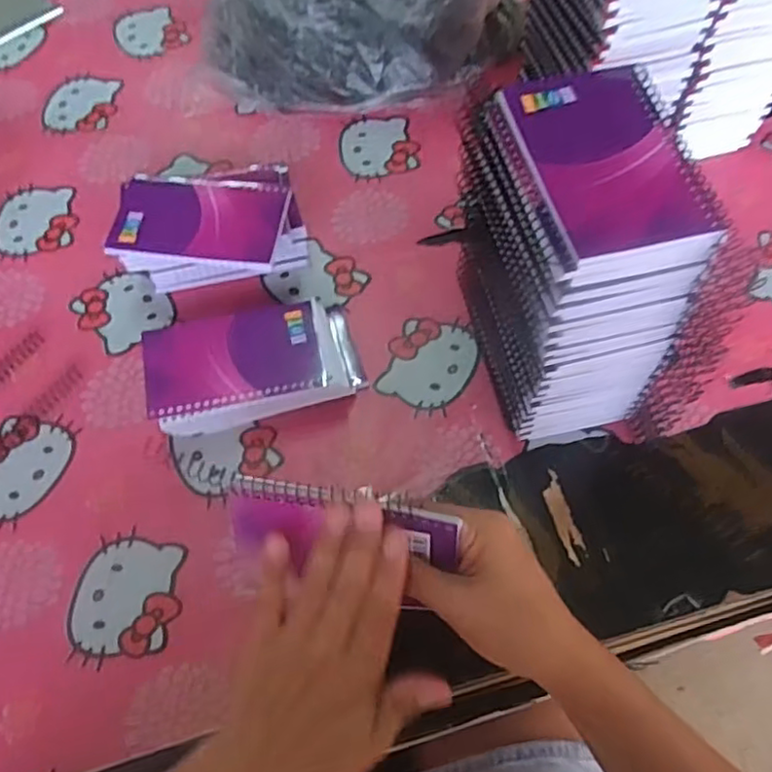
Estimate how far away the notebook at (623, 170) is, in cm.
35.0
